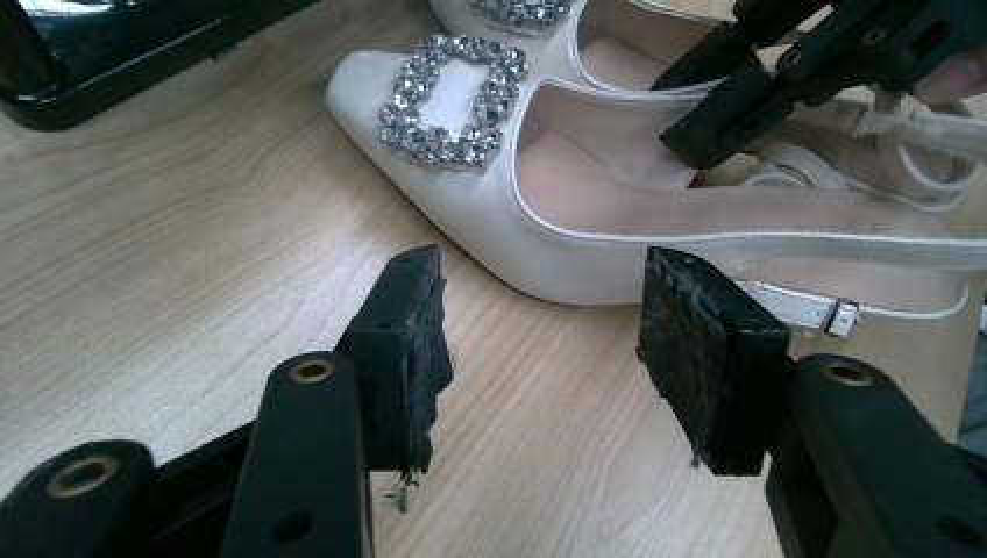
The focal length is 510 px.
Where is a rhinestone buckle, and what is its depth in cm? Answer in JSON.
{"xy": [443, 149], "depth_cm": 16.3}
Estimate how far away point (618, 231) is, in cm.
19.3
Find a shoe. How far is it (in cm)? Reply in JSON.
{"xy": [557, 191], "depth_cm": 20.8}
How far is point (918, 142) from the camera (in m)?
0.174
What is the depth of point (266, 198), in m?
0.180
